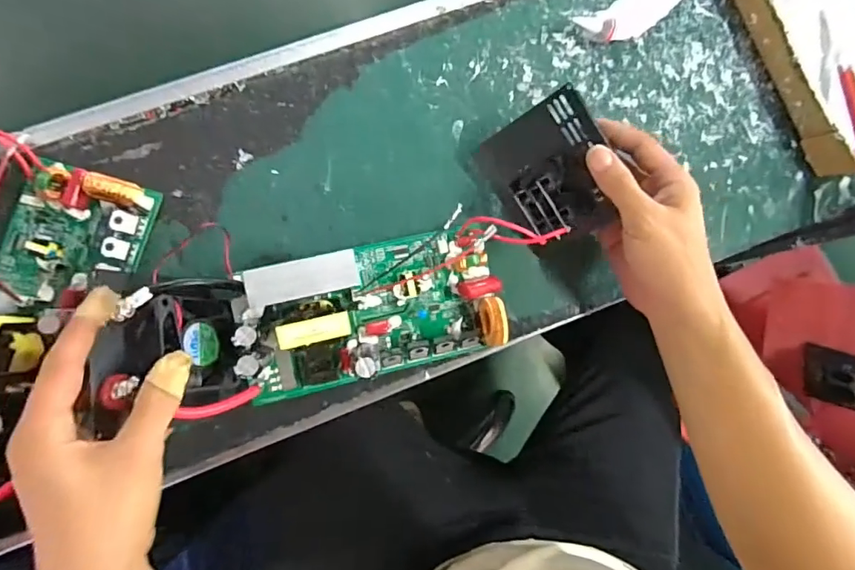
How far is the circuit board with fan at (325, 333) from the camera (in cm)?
34.5
